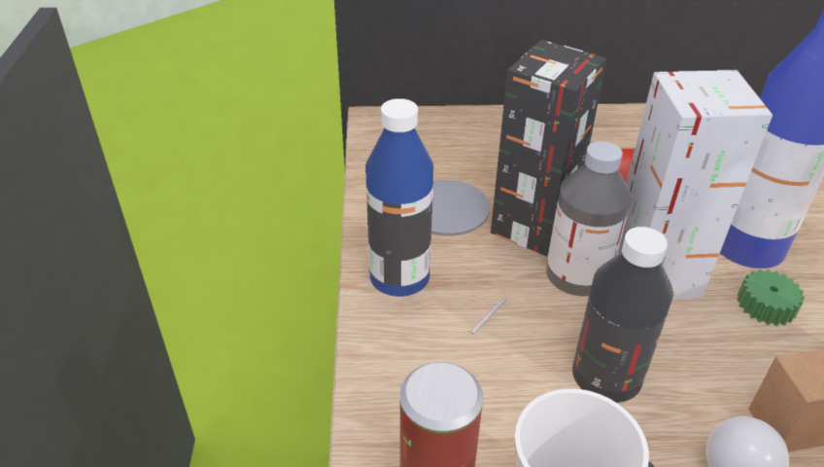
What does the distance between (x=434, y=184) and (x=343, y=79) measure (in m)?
0.208

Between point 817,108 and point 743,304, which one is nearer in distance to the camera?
point 817,108

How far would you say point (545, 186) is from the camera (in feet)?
2.325

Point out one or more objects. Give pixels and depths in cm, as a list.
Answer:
- box [542, 138]: 67.9 cm

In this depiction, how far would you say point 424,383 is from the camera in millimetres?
473

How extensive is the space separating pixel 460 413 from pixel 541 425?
0.278 ft

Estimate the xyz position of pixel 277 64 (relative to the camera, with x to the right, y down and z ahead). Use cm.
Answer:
(-48.0, -60.1, 264.6)

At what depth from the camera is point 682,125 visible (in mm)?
583

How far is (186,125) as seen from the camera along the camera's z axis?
2.344m

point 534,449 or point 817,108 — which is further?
point 817,108

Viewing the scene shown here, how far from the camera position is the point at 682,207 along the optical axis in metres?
0.639

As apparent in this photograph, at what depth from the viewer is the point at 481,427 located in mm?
606

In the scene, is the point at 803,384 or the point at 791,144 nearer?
the point at 803,384

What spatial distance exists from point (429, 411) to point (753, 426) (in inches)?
10.06

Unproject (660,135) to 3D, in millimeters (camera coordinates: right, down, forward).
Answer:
(208, -82, 622)

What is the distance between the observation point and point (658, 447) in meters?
0.594

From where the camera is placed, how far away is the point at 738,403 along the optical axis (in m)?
0.626

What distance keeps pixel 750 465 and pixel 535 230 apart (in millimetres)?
299
